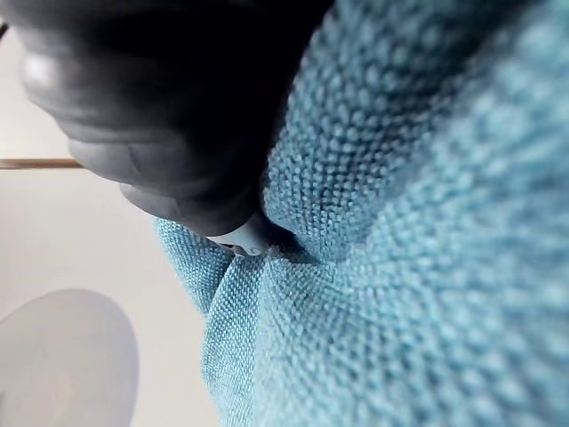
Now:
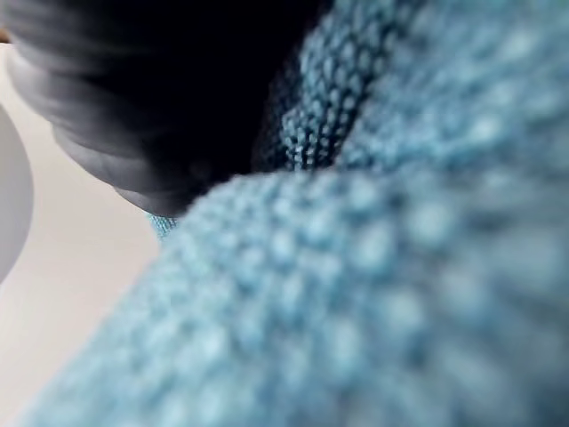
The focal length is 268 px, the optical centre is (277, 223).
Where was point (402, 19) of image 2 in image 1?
out of view
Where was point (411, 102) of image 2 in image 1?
out of view
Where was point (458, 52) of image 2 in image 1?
out of view
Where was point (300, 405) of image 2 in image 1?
out of view
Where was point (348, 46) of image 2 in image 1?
out of view
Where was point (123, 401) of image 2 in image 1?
out of view
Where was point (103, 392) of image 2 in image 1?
out of view
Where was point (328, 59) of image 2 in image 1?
out of view
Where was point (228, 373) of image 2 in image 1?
out of view
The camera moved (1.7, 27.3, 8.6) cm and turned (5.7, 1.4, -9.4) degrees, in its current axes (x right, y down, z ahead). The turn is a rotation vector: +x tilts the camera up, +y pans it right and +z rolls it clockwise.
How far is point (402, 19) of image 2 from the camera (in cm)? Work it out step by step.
Same point in image 1: out of view, so can't triangulate
Estimated depth ≈ 3.5 cm
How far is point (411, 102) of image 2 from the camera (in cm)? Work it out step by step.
Same point in image 1: out of view, so can't triangulate
Estimated depth ≈ 3.5 cm
